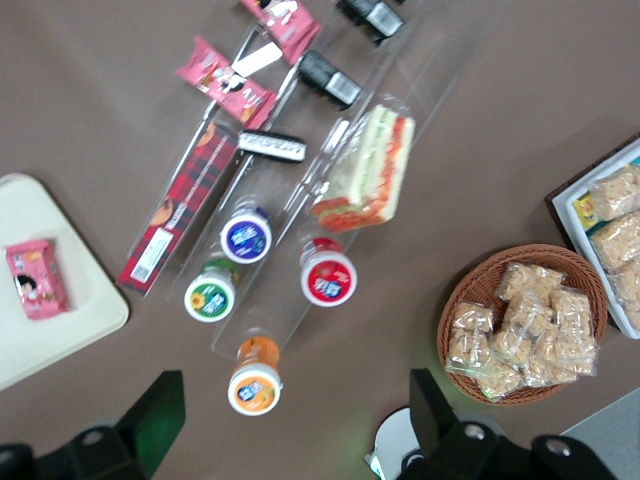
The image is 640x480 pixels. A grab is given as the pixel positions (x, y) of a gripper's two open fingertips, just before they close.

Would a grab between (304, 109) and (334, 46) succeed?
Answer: Yes

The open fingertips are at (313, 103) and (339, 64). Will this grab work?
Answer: Yes

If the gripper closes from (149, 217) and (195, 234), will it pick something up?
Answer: Yes

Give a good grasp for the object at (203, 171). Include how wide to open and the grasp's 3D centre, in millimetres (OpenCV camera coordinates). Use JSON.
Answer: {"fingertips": [[159, 195], [205, 222]], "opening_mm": 66, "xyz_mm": [-183, -41, 497]}

